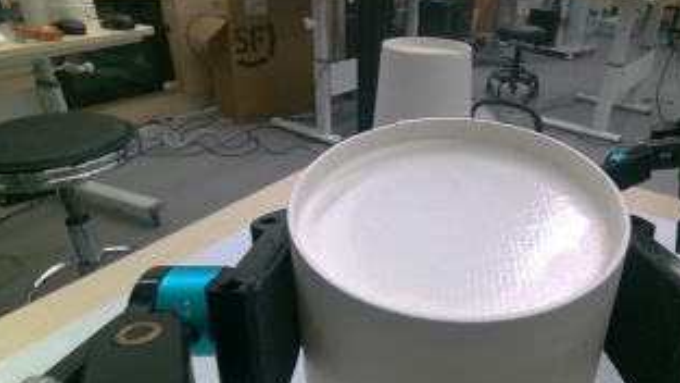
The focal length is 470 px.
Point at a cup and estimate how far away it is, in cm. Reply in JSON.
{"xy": [455, 225], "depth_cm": 8.6}
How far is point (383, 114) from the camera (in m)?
0.288
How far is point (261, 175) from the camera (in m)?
1.996
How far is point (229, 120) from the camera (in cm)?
255.5
